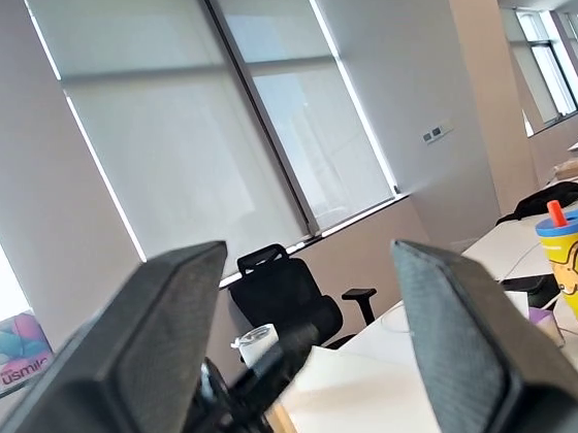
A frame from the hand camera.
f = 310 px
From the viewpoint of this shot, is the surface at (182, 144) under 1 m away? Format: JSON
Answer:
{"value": false}
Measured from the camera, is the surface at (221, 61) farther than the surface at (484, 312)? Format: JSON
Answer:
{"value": true}
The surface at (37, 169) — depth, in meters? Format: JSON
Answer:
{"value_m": 1.47}
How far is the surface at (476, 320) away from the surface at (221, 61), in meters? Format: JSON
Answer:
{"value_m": 2.42}
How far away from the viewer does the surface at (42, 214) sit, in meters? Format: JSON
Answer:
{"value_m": 1.43}
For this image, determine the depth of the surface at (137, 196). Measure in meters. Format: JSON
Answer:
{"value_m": 1.75}
